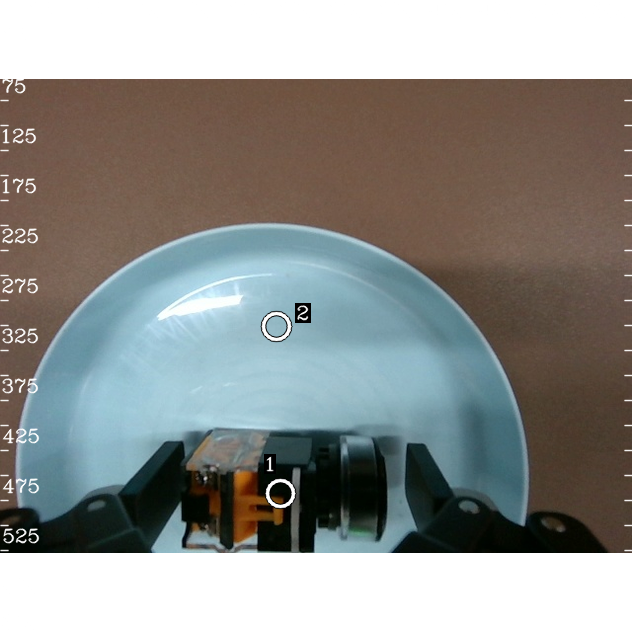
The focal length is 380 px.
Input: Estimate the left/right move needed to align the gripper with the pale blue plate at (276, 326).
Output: For the pale blue plate at (276, 326): 0.6 cm to the left.
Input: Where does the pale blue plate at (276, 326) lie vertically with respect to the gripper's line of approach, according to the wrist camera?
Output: Go 6.1 cm up.
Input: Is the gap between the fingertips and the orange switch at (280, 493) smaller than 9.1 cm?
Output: Yes.
